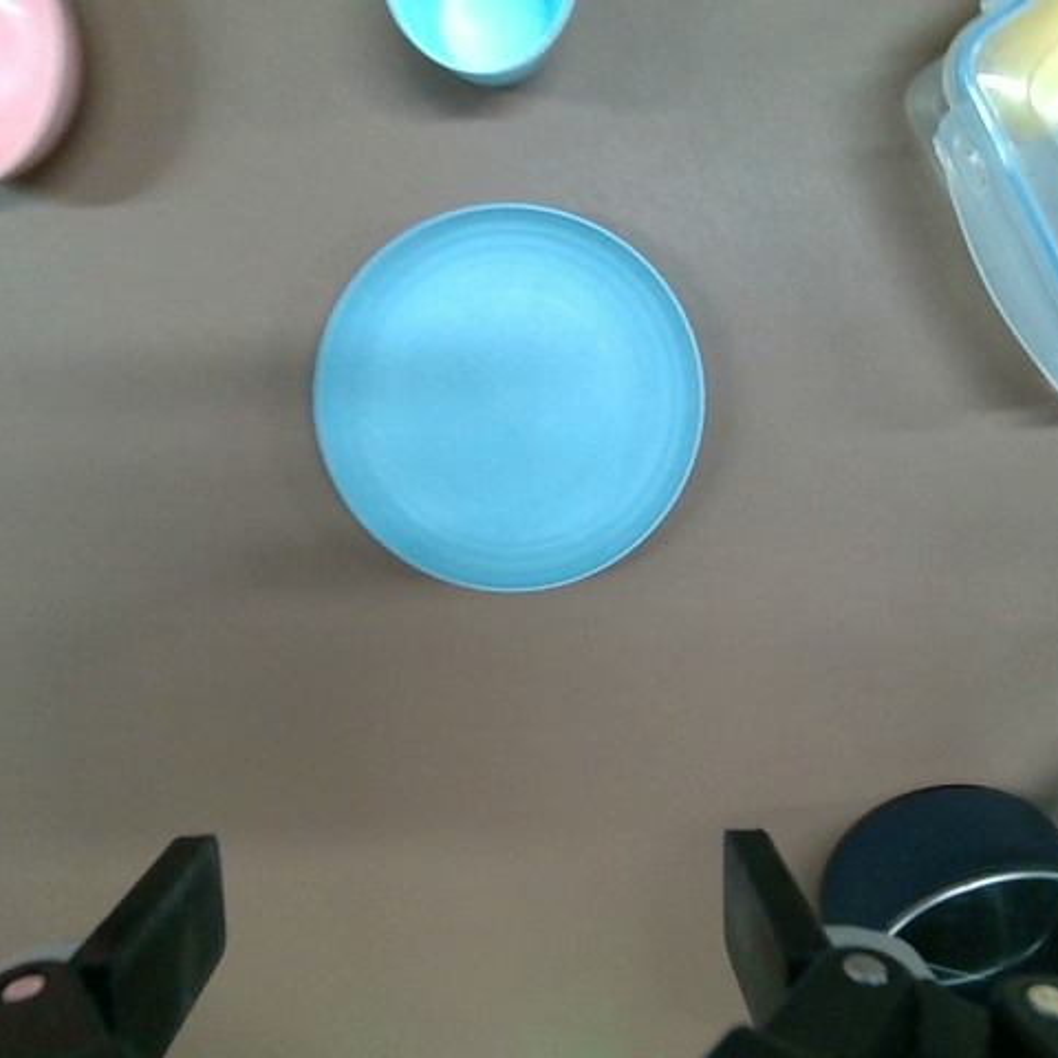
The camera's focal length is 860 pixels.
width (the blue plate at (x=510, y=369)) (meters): 0.206
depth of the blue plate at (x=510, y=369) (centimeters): 45.5
